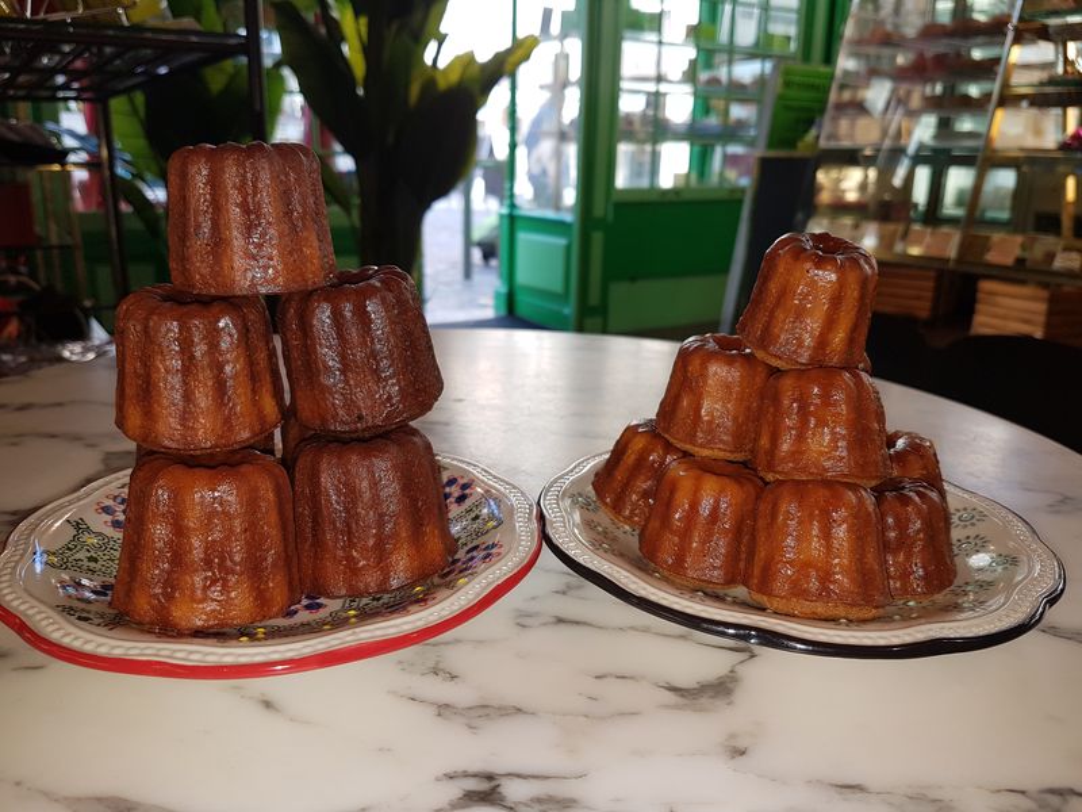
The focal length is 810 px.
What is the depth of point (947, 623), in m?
0.326
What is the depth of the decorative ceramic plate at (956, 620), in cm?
33.7
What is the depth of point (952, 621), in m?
0.326
